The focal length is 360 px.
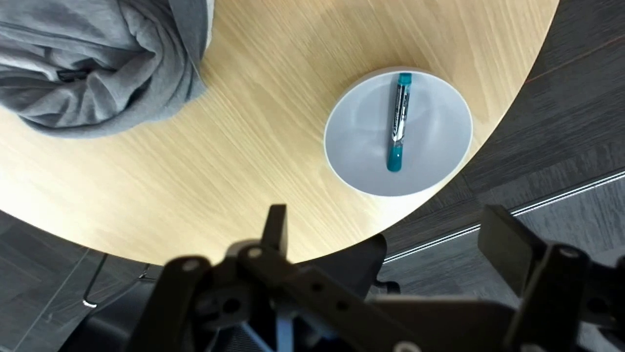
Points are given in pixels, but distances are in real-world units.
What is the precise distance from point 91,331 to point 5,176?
96.6cm

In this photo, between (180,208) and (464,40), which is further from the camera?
(180,208)

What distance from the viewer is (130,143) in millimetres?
509

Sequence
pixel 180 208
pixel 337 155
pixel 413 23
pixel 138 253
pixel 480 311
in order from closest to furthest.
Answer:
pixel 480 311, pixel 413 23, pixel 337 155, pixel 180 208, pixel 138 253

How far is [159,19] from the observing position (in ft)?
1.179

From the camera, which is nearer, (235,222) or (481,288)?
(235,222)

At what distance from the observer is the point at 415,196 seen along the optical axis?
546 mm

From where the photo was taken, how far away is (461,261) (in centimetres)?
167.6

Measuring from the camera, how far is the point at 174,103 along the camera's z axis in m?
0.426

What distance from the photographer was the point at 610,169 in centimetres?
135.0

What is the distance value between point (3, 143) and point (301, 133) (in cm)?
43.3

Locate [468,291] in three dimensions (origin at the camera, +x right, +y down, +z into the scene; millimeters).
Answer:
(771, 572, 1803)

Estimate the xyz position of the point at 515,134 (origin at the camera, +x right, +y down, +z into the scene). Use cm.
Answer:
(71.2, -15.2, 127.6)

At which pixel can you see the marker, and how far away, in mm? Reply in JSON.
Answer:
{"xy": [400, 122], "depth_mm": 445}

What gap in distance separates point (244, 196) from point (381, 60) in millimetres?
287

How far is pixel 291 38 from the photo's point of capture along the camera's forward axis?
0.413 metres

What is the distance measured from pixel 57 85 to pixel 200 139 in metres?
0.171

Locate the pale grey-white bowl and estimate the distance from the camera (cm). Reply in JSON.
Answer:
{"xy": [442, 132], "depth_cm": 45.2}

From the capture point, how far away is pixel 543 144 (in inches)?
51.02
